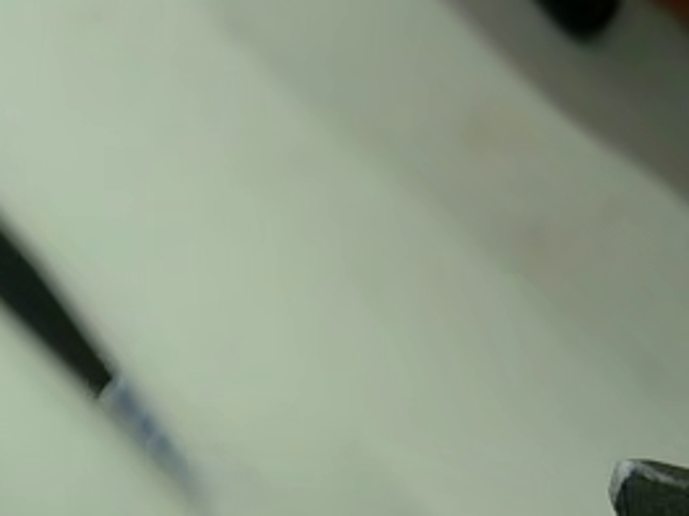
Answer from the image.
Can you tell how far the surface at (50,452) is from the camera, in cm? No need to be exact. Depth: 14 cm.
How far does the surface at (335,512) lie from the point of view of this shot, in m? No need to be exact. Estimated at 0.14 m.
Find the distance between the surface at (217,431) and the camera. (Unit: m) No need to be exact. Depth: 0.14 m.
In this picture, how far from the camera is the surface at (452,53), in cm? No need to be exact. The camera is 20 cm from the surface at (452,53).
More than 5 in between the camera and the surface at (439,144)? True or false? True
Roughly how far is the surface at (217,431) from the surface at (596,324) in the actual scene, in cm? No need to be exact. Looks like 6 cm.
